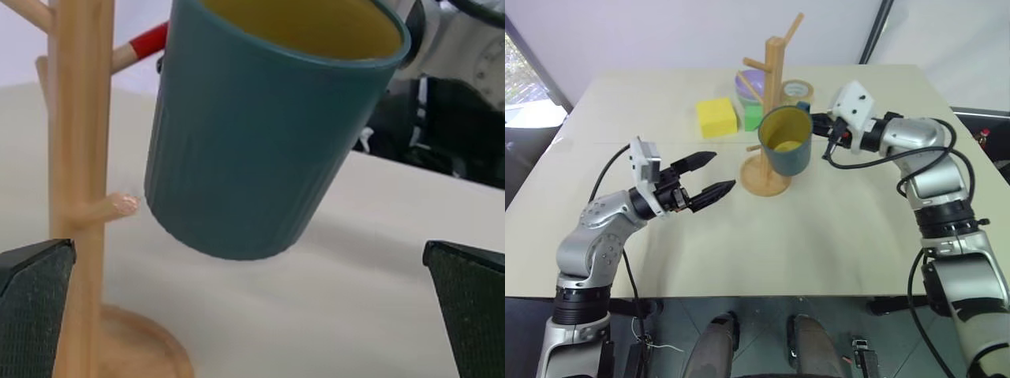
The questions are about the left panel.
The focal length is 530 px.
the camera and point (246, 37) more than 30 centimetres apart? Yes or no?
No
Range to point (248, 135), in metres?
Somewhere near 0.194 metres.
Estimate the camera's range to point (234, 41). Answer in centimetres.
Approximately 17.4 centimetres.
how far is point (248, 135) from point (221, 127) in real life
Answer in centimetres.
I get 1.0 centimetres.
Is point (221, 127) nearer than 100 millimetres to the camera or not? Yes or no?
No
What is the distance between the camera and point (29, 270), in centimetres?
Close to 7.6 centimetres.
